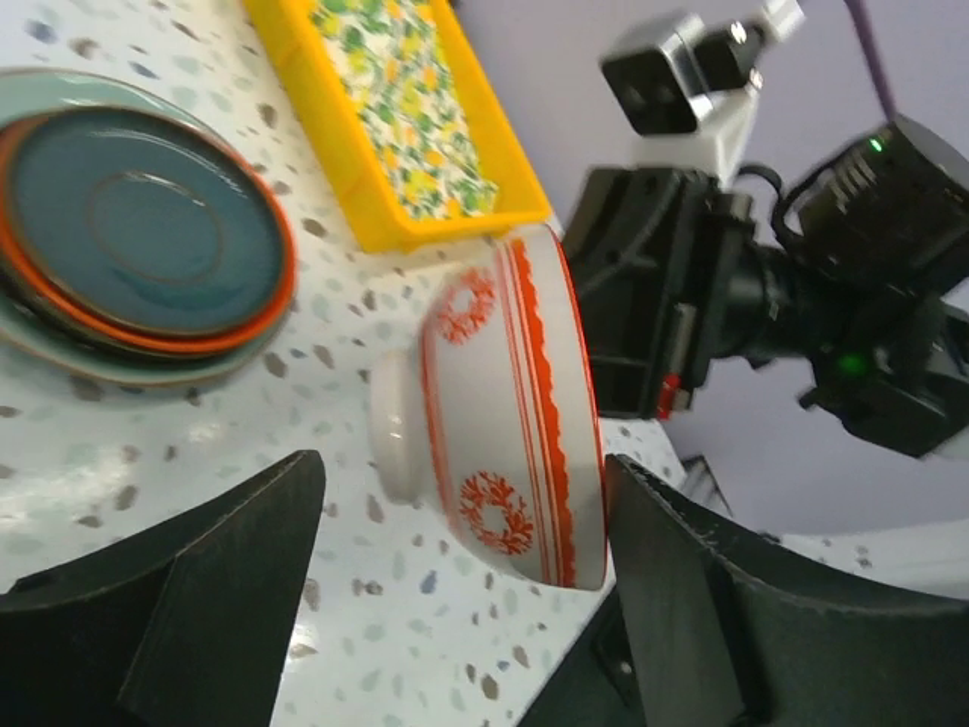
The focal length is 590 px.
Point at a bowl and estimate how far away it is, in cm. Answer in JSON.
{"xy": [500, 424], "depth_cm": 13.7}
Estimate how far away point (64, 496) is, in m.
0.282
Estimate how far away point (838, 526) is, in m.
0.761
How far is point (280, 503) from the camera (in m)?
0.118
